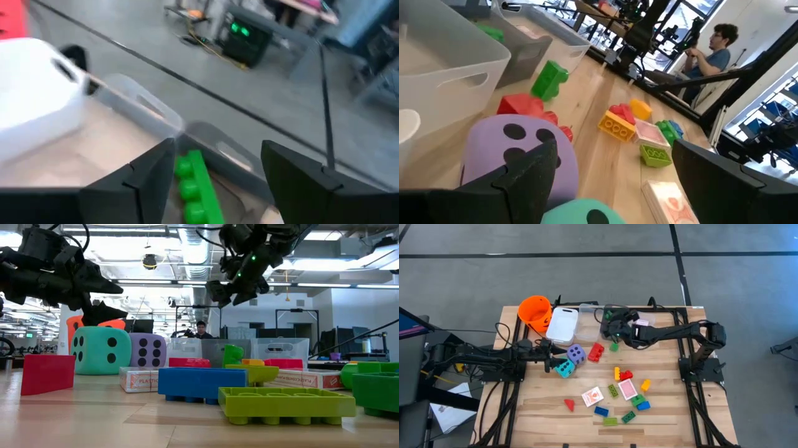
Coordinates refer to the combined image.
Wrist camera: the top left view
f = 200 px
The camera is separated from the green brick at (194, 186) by 26.0 centimetres.
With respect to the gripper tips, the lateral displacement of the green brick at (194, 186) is 1.7 centimetres left.
